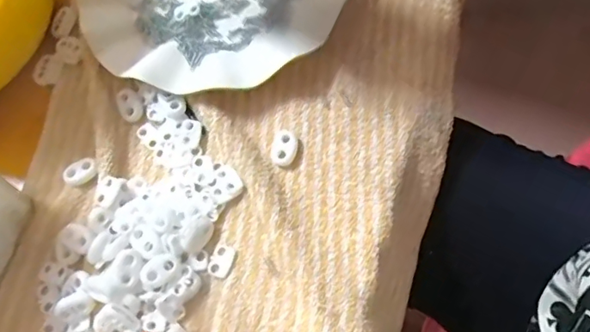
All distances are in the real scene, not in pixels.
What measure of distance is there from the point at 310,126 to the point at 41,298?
0.190 m

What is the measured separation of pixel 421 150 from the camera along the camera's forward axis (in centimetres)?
32.2

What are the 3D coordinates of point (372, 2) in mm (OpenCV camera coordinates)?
(53, -111, 347)

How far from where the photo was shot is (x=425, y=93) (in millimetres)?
328

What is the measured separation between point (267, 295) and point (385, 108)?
0.134 metres

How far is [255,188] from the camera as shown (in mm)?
305

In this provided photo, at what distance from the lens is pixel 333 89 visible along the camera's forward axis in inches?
13.00

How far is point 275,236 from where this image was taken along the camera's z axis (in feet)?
0.969

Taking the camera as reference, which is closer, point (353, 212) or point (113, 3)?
point (353, 212)

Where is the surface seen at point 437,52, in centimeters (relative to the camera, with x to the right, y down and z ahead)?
(9.3, -7.5, 33.7)

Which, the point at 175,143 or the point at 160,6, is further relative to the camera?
the point at 160,6

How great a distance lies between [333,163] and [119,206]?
0.428 ft

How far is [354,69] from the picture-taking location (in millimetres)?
333

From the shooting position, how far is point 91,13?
13.40 inches

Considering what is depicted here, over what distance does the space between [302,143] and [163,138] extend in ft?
0.290

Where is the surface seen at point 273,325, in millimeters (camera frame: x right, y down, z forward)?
(-12, 90, 290)

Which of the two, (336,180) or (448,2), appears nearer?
(336,180)

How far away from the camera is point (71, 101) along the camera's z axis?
0.342 metres

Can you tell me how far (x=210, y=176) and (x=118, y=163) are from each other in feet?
0.194

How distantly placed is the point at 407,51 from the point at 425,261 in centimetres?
17.5

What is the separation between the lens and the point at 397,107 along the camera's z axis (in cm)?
32.3
